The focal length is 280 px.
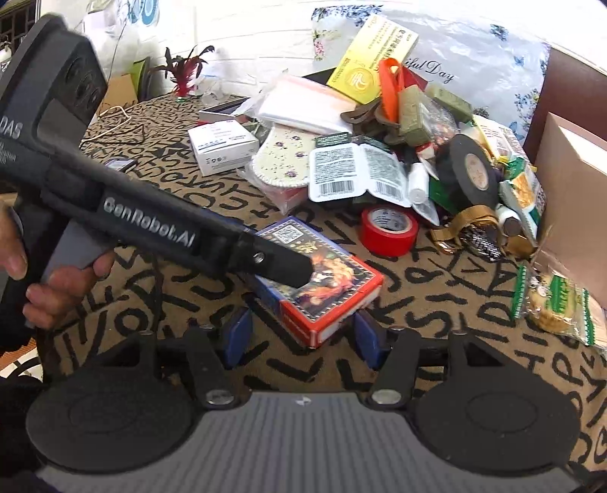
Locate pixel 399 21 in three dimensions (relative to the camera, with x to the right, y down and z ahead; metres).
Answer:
(0.170, -0.414, 0.366)

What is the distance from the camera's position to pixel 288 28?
1.742 feet

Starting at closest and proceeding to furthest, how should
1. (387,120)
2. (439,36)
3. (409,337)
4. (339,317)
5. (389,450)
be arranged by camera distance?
1. (389,450)
2. (409,337)
3. (339,317)
4. (387,120)
5. (439,36)

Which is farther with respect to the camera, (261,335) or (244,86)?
(244,86)

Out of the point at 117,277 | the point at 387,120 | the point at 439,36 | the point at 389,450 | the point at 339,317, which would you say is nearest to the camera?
the point at 389,450

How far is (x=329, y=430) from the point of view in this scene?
47 mm

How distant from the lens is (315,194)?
0.689 feet

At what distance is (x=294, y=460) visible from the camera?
0.040 meters

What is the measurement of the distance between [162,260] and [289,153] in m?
0.141

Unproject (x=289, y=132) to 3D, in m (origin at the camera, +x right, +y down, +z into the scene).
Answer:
(-0.016, -0.117, 0.267)

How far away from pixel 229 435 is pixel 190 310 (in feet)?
0.441

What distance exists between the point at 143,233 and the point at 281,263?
62 mm

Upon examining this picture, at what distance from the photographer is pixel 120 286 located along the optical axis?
0.577 feet

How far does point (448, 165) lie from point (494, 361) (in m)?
0.182

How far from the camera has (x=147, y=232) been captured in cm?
8.4

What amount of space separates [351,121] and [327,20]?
0.399 m

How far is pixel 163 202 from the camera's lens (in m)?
0.083

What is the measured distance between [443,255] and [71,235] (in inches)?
9.76

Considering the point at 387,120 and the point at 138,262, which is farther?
the point at 387,120

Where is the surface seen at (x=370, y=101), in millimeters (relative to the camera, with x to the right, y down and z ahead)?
(68, -157, 265)

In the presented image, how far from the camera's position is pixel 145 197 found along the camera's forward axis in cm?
8.0

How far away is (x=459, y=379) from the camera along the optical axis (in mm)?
58

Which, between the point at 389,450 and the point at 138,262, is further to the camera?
the point at 138,262
